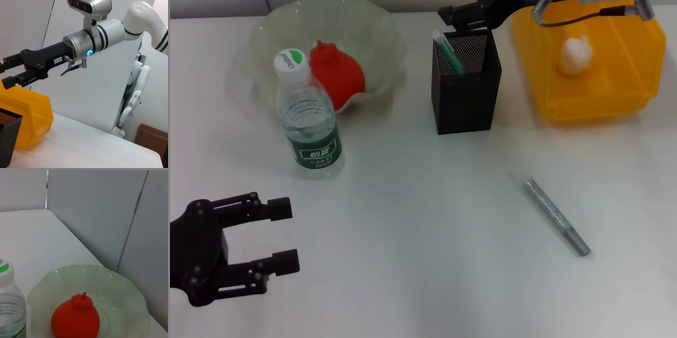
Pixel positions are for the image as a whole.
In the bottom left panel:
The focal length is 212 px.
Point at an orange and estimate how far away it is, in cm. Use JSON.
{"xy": [76, 318], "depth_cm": 34.7}
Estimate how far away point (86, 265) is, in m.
0.474
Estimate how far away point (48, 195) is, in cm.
77.1
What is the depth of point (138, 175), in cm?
44.7
